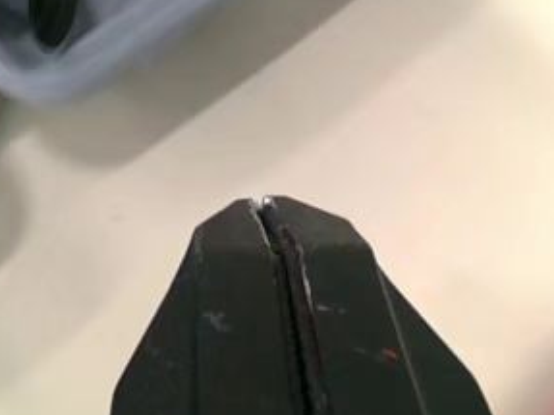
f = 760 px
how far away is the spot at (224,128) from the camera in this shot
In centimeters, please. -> 16.4 centimeters.
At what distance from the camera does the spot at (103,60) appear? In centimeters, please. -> 14.8 centimeters.
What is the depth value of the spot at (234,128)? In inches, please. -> 6.5 inches.
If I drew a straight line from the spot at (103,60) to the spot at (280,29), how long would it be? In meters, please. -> 0.043 meters.
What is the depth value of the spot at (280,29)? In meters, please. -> 0.170 meters.
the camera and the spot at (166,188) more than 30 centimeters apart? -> No.
